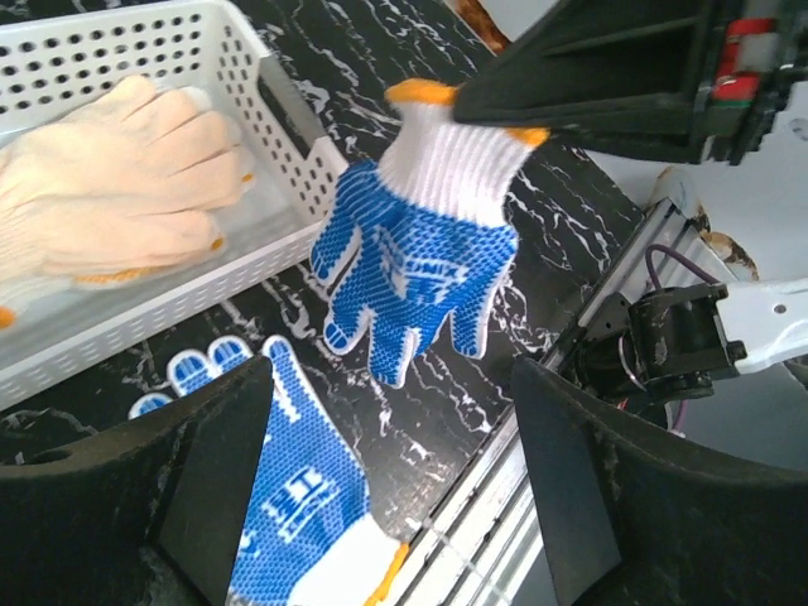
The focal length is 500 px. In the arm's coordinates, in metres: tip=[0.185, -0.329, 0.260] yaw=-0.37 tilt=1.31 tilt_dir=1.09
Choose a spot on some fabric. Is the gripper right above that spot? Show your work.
Fabric: pixel (422, 236)
Where the gripper would land: (258, 460)
Gap right in the picture ≈ 0.026 m
Gap up in the picture ≈ 0.071 m
Picture right, in the arm's axes = (cos(yaw), sin(yaw)) = (cos(-0.37), sin(-0.37)) = (0.932, -0.362)
Picture up, in the arm's axes = (-sin(yaw), cos(yaw)) = (0.362, 0.932)
Move = gap right × picture right + gap up × picture up = 0.026 × (0.932, -0.362) + 0.071 × (0.362, 0.932) = (0.050, 0.057) m
New position = tip + move = (0.185, -0.329) + (0.050, 0.057) = (0.235, -0.272) m
Length of the move = √(0.050² + 0.057²) = 0.076 m
Lined up (within 0.02 m)? 0.076 ≥ 0.02, so no
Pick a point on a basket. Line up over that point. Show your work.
Basket: pixel (59, 63)
Where the gripper would land: (258, 460)
Gap right in the picture ≈ -0.181 m
Gap up in the picture ≈ 0.257 m
Picture right, in the arm's axes = (cos(yaw), sin(yaw)) = (cos(-0.37), sin(-0.37)) = (0.932, -0.362)
Picture up, in the arm's axes = (-sin(yaw), cos(yaw)) = (0.362, 0.932)
Move = gap right × picture right + gap up × picture up = -0.181 × (0.932, -0.362) + 0.257 × (0.362, 0.932) = (-0.076, 0.305) m
New position = tip + move = (0.185, -0.329) + (-0.076, 0.305) = (0.109, -0.024) m
Length of the move = √((-0.076)² + 0.305²) = 0.314 m
Lined up already (within 0.02 m)? 0.314 ≥ 0.02, so no
